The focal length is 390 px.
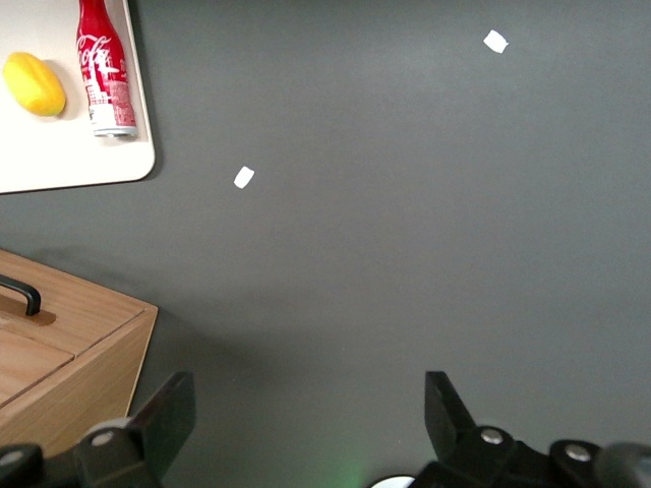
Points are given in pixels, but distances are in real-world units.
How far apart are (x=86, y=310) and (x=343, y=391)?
38.1 centimetres

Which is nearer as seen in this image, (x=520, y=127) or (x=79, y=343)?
(x=79, y=343)

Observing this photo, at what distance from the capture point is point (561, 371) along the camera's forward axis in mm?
590

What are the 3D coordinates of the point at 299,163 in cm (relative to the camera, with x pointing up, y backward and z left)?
(11.2, -54.2, 4.2)

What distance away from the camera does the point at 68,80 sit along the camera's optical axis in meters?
0.53

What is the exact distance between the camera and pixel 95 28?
474mm

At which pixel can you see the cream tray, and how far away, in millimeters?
[60,163], 549 millimeters

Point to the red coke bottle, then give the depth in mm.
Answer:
[101,69], 479 mm

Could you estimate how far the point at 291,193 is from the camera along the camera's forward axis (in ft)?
1.80

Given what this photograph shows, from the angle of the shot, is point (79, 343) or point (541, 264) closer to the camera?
point (79, 343)

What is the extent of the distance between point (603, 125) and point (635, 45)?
10.2 centimetres

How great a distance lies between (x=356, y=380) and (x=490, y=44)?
0.51 meters

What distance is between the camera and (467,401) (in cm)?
60.4

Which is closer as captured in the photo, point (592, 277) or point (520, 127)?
point (520, 127)

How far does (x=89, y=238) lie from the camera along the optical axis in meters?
0.57

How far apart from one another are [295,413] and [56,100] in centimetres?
56.1

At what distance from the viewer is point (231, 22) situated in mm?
510

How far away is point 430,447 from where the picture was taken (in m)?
0.62

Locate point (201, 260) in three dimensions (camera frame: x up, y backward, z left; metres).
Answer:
(-0.024, -0.573, 0.188)
